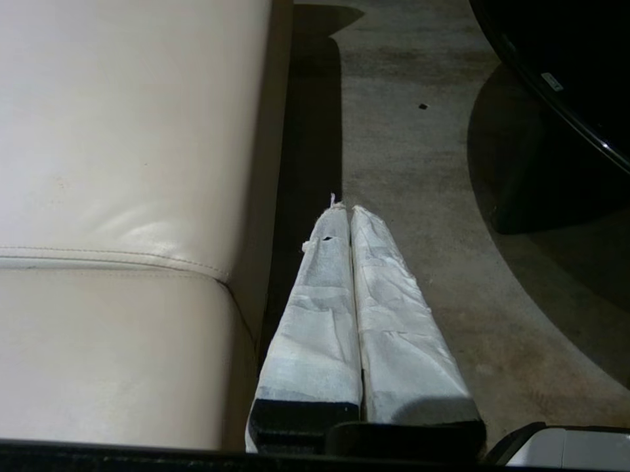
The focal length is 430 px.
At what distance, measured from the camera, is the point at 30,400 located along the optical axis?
25.9 centimetres

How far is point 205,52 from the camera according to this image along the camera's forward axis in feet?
1.37

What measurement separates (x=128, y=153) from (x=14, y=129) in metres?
0.11

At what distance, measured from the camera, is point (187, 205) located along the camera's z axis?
1.102 feet

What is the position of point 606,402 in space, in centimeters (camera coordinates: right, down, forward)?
(45.5, 26.0, 66.2)

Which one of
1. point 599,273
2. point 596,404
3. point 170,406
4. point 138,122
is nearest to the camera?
point 170,406

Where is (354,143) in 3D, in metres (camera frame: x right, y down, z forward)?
(0.083, -0.198, 0.920)

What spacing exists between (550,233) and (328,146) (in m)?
0.47

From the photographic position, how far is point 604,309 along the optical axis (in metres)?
0.74

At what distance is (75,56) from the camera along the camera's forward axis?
1.343ft

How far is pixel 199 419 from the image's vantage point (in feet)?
0.86

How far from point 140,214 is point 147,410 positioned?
148 mm

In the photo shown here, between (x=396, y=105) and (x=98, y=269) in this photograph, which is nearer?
(x=98, y=269)

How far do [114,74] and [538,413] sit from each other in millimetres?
720

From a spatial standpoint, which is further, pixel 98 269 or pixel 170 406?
pixel 98 269

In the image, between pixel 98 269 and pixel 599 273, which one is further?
pixel 599 273

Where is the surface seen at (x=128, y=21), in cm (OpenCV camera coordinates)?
(-19.2, -22.2, 43.5)

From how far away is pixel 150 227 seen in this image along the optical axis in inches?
12.82

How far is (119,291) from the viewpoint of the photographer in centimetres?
30.1

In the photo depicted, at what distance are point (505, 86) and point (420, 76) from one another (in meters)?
0.20

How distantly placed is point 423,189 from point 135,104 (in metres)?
0.61

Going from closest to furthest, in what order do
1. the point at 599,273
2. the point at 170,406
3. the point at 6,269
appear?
the point at 170,406 → the point at 6,269 → the point at 599,273

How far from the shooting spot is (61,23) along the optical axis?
43.2 cm
